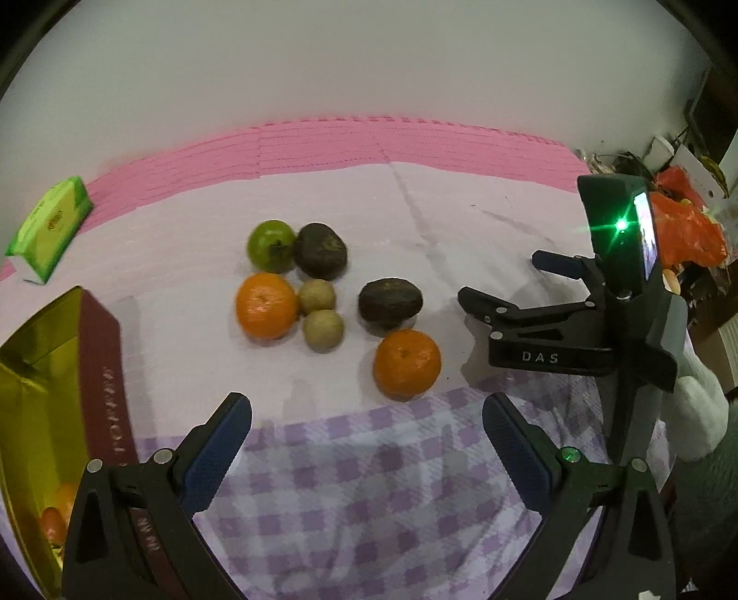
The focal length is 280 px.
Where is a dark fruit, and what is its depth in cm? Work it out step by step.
Pixel: (321, 255)
Opposite edges: (298, 231), (340, 273)
Apparent size = sqrt((340 - 298)^2 + (273 - 231)^2) = 59 px
Actual size: about 4.2 cm
Distance from the camera = focal length * actual size / apparent size = 280 * 4.2 / 59 = 19.9 cm
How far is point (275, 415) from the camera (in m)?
0.156
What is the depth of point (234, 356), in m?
0.169
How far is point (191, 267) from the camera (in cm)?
20.0
